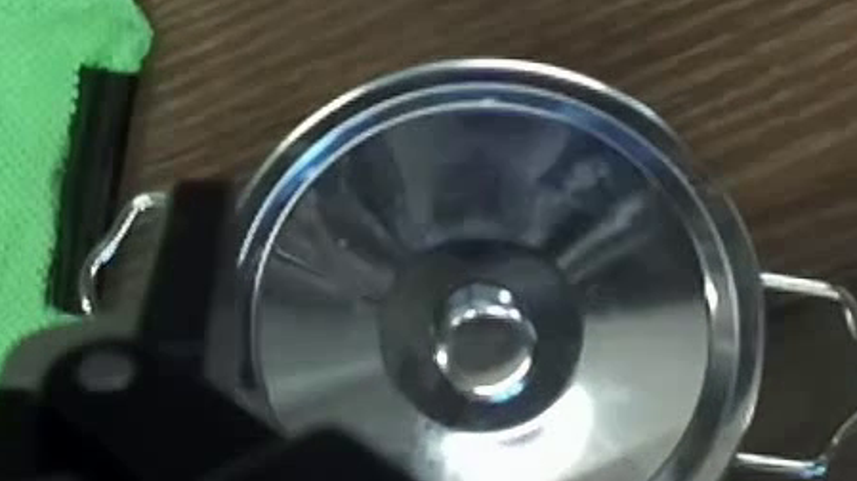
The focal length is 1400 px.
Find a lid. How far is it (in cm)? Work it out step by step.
Position in the image: (541, 205)
Edge pixels: (261, 166), (754, 406)
Size in pixels = sqrt((754 - 261)**2 + (406 - 166)**2) = 548 px
Actual size ~ 10.2 cm
Distance = focal length * actual size / size in pixels = 1400 * 10.2 / 548 = 26.1 cm
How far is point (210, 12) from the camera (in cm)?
28.1
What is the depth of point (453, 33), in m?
0.28
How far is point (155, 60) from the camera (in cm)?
28.2
